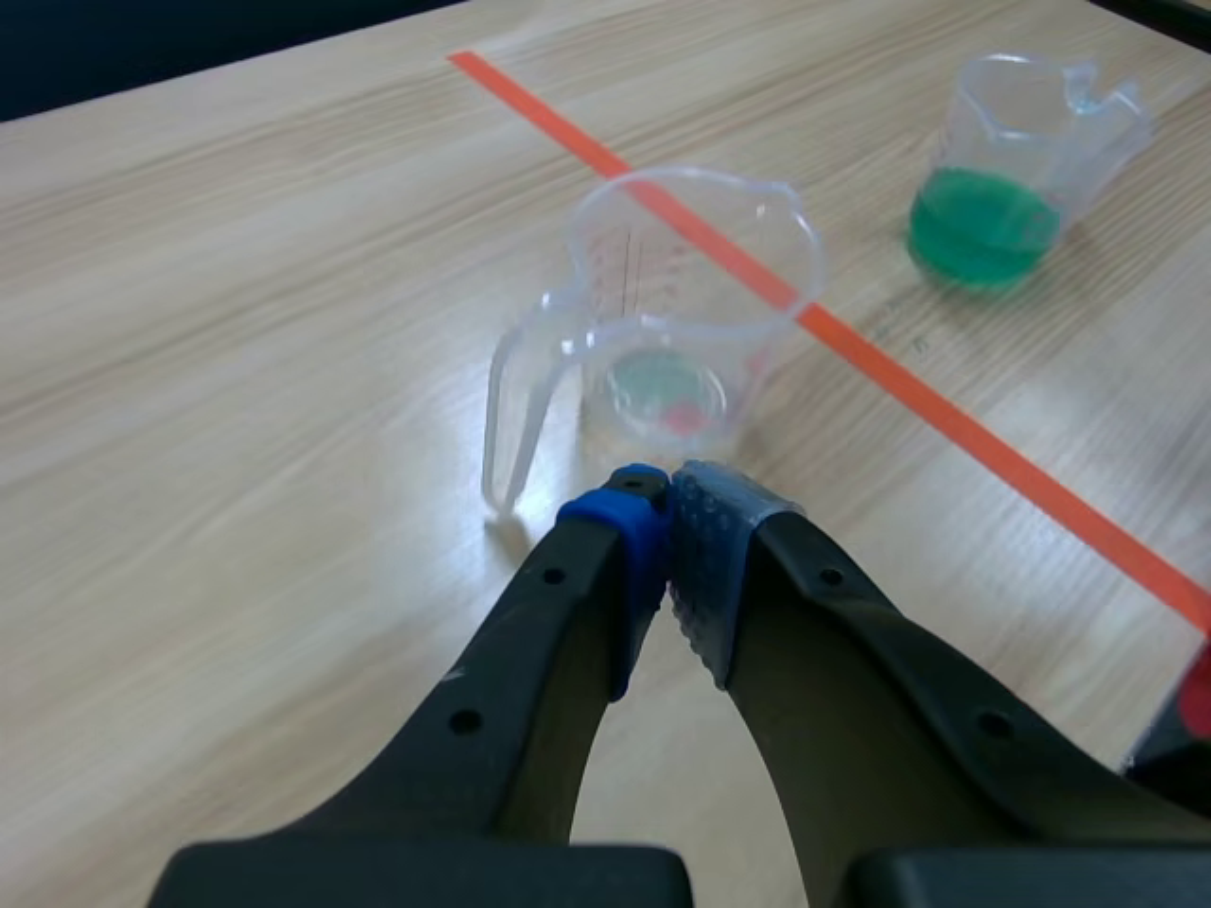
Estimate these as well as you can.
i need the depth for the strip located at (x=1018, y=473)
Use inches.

approx. 12.9 in

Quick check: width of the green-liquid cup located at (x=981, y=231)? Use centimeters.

approx. 7.1 cm

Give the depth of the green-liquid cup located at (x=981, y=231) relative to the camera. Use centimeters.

approx. 37.1 cm

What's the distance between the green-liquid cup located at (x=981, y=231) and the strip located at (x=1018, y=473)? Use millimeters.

approx. 129 mm

